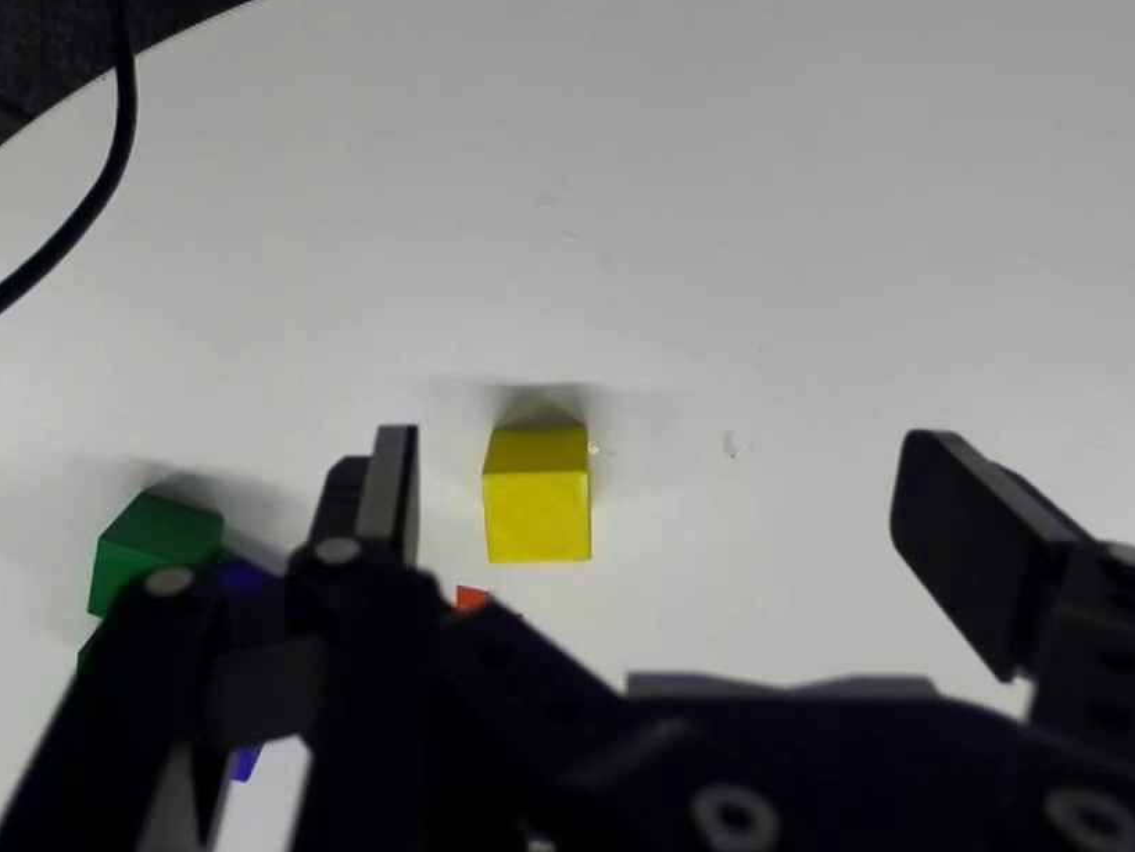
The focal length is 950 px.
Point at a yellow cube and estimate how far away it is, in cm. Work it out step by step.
Pixel: (536, 461)
Endpoints: (534, 431), (538, 561)
Span in the image = √((538 - 534)² + (561 - 431)²) = 130 px
Actual span ≈ 6.3 cm
Distance = focal length × actual span / span in the image = 950 × 6.3 / 130 = 46.0 cm
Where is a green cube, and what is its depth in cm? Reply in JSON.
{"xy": [160, 534], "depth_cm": 49.9}
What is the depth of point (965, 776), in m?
0.078
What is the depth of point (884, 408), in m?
0.462
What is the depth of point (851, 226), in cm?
43.6
